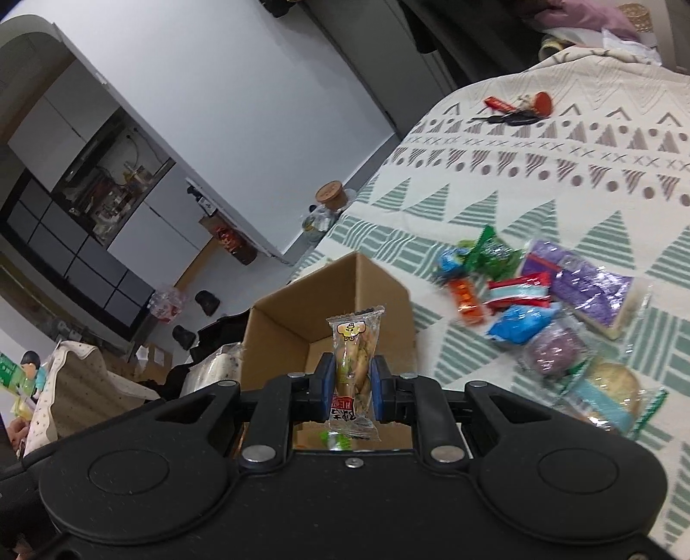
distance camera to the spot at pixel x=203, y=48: 98.4 cm.
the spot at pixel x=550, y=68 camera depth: 39.0 cm.
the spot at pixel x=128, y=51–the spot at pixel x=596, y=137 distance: 153.2 cm.
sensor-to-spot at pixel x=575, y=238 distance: 26.1 cm.
